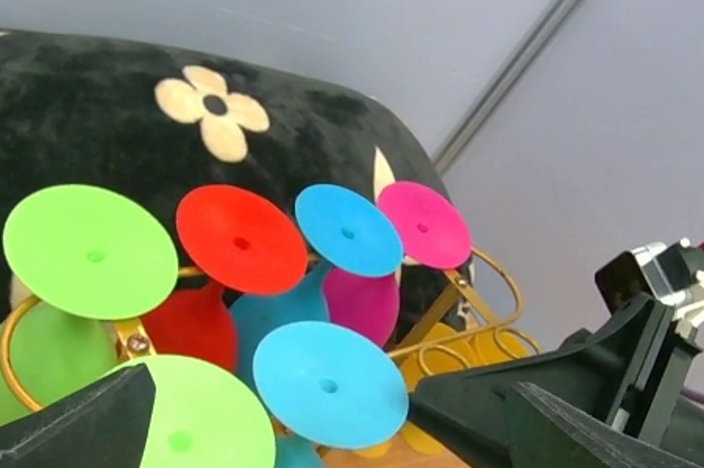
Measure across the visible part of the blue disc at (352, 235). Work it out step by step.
True span ~ 7.3 cm
Opposite edges: (305, 188), (389, 272)
Span in the image = sqrt((389 - 305)**2 + (272 - 188)**2) = 119 px
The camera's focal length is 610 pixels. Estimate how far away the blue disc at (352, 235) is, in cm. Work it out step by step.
Depth = focal length * true span / span in the image = 610 * 7.3 / 119 = 37.4 cm
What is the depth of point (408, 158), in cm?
68.8
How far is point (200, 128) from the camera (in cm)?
53.0
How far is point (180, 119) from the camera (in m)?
0.524
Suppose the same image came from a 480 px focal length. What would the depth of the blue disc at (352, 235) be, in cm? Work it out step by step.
Depth = focal length * true span / span in the image = 480 * 7.3 / 119 = 29.4 cm
